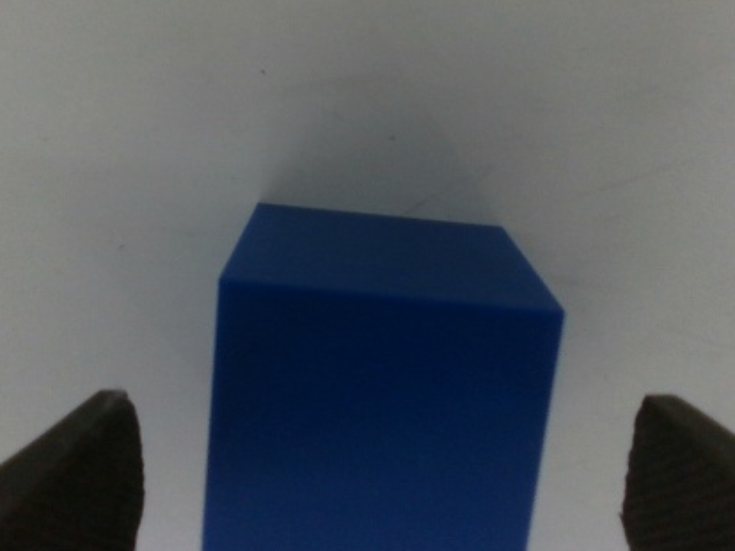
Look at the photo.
Where do I need to move, side to side and up and down, to be pointing at the blue cube at pixel x=391, y=315? [centimetres] Count left and down as positive.
Answer: (0.0, -2.0)
